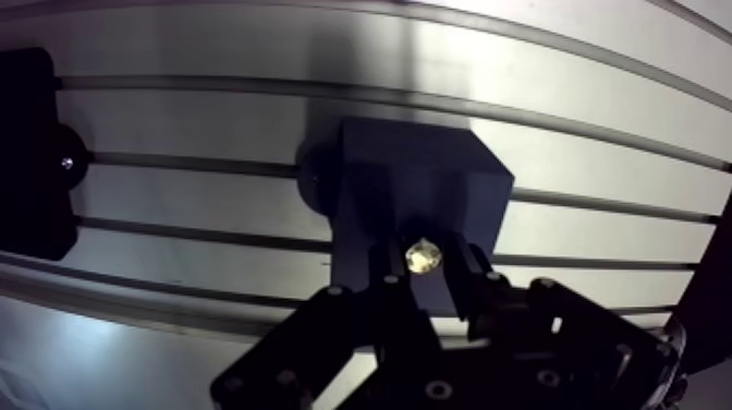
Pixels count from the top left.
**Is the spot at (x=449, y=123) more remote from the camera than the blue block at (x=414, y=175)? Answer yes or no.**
Yes.

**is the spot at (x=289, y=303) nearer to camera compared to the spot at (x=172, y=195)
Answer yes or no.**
No.

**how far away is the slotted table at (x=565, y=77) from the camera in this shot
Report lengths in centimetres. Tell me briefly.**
The distance from the camera to the slotted table at (x=565, y=77) is 21.6 centimetres.

